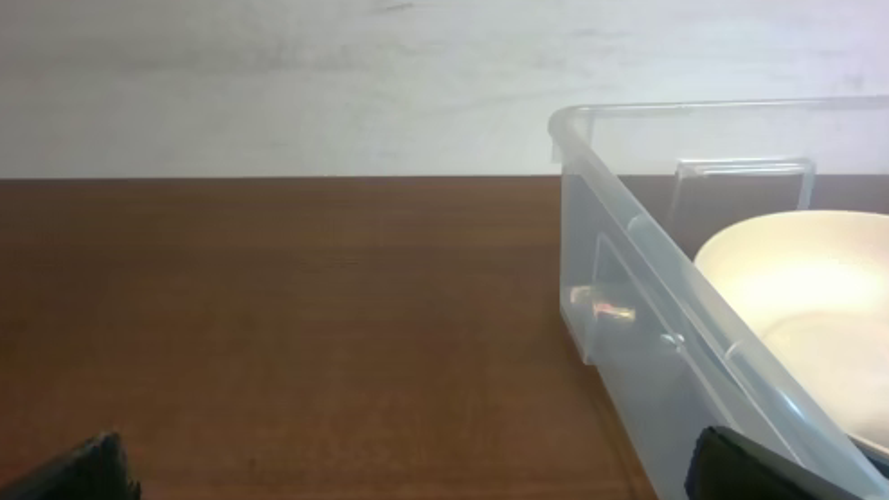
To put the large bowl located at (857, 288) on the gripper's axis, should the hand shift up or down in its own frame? down
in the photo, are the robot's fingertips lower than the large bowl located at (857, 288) yes
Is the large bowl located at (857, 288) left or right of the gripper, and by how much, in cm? 26.2 cm right
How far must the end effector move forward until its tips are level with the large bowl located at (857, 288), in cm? 23.2 cm
